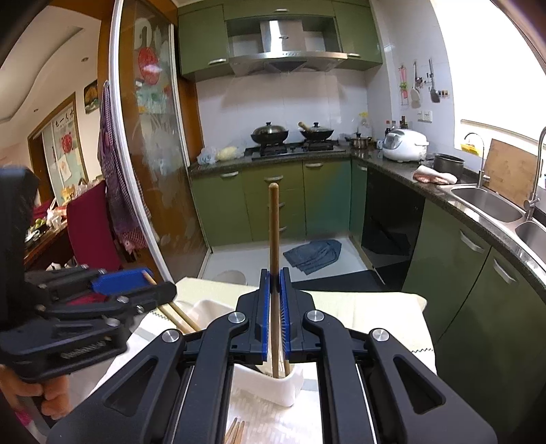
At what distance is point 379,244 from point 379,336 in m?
1.358

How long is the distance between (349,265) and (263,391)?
1.502 meters

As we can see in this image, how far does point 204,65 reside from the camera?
125.4cm

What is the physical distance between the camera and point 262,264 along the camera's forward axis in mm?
1695

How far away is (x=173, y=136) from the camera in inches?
51.55

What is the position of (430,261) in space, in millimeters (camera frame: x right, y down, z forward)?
(699, 155, 718)

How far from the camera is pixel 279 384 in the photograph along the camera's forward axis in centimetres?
15.4

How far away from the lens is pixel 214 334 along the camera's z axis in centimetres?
6.9

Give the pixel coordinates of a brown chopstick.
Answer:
(273,222)

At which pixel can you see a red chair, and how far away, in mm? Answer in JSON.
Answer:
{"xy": [92, 232], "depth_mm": 806}

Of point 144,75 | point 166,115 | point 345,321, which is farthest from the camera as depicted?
point 166,115

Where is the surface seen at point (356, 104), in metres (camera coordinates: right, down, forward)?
(0.869, -1.241, 1.765)

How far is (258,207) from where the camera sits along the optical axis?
1.687 metres

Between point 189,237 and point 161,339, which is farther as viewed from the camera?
point 189,237

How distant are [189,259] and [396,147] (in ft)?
5.264

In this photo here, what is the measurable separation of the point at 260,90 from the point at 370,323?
2.025 m

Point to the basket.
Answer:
(273, 386)

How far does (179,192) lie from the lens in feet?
4.583

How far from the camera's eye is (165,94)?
1.129m

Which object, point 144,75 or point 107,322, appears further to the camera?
point 144,75
